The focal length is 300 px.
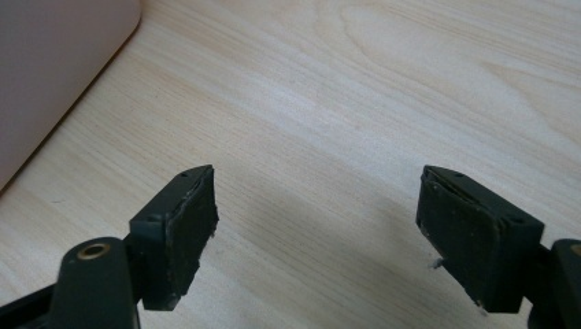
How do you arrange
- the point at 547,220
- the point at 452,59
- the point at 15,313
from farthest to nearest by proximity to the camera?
1. the point at 452,59
2. the point at 547,220
3. the point at 15,313

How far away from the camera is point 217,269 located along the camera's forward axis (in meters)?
0.117

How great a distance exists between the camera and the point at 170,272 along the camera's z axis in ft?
0.214

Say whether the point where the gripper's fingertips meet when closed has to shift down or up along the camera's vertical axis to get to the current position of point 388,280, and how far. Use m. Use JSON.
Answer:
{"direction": "down", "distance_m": 0.036}

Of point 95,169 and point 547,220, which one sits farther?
point 95,169

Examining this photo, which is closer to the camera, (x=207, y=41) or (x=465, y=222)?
(x=465, y=222)

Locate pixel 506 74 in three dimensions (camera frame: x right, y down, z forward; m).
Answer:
(0.093, -0.039, 0.128)

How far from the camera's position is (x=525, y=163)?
0.116 meters

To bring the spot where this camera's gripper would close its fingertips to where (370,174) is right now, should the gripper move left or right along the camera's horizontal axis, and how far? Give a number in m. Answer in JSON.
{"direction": "right", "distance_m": 0.024}

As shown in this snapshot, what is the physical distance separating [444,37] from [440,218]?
0.096 metres

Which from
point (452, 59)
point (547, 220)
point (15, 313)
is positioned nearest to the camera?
point (15, 313)

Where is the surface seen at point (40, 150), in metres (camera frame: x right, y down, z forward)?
(-0.119, -0.007, 0.141)

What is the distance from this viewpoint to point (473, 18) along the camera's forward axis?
137 mm

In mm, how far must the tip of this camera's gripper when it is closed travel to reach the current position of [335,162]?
17

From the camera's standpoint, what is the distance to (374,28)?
14.1 centimetres

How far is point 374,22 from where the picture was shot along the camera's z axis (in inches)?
5.60

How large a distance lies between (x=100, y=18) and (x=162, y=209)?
0.115 meters

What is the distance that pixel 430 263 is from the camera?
0.110 meters

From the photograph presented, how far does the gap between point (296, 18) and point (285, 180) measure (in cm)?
8.3

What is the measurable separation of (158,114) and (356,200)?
0.099 meters

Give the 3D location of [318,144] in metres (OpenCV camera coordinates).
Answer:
(0.012, -0.008, 0.128)

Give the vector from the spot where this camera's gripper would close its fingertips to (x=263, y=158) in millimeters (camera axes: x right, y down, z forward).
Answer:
(-20, -9, 16)

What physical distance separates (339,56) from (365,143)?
44 millimetres

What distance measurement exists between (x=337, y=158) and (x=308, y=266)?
0.148 ft

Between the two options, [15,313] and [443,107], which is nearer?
[15,313]

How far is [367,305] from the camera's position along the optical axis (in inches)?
4.25

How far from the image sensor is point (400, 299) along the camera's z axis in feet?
0.352
